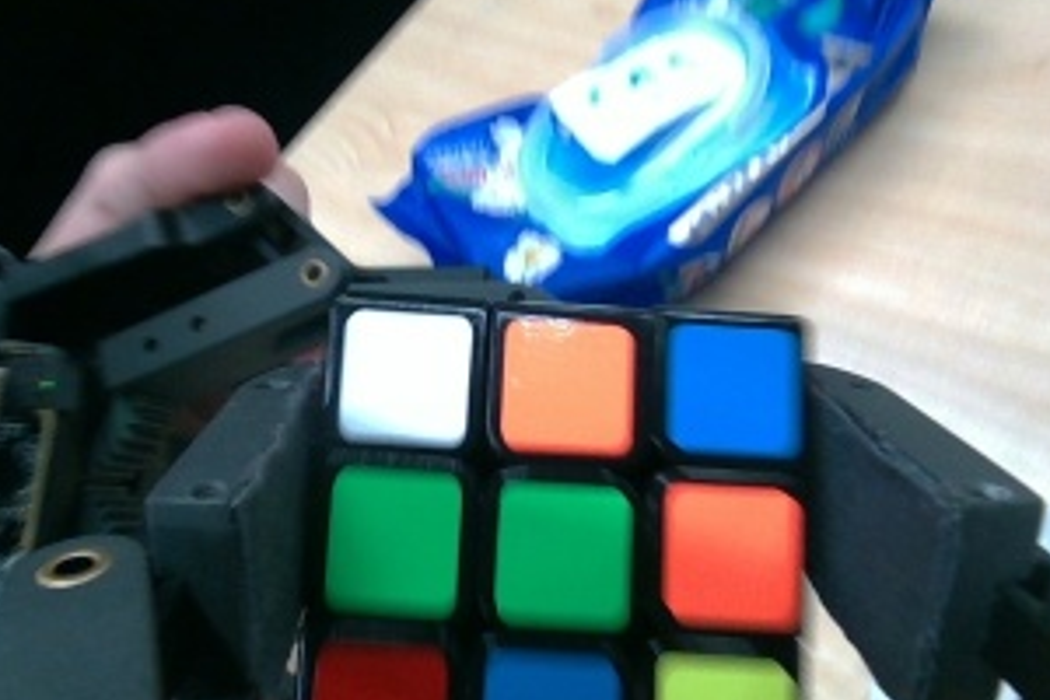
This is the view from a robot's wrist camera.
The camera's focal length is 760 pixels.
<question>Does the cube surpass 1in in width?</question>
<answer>No</answer>
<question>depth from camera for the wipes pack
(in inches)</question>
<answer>10.3</answer>
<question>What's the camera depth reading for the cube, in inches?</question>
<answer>3.2</answer>
